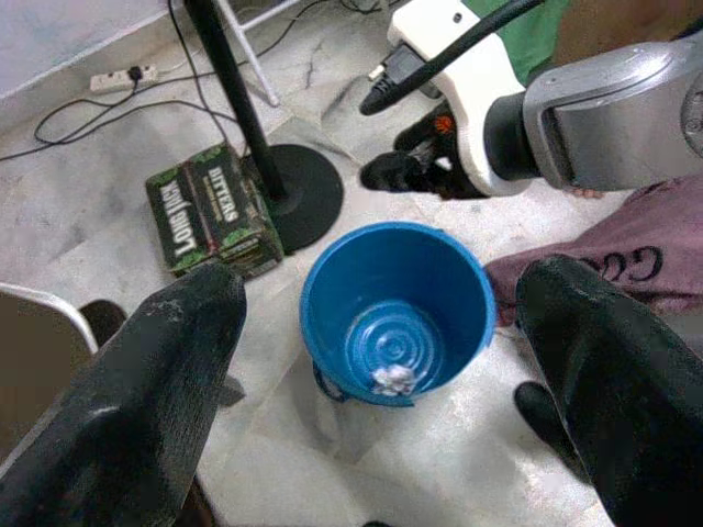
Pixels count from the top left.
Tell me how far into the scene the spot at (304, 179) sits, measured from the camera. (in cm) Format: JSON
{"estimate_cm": 97.4}

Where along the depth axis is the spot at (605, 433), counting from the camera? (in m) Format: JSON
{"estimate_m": 0.071}

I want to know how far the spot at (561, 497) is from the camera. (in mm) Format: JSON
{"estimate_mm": 715}

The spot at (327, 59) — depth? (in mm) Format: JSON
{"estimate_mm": 1149}

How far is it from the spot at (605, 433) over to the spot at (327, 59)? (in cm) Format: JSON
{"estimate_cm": 121.7}

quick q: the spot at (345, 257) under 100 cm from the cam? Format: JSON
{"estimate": true}

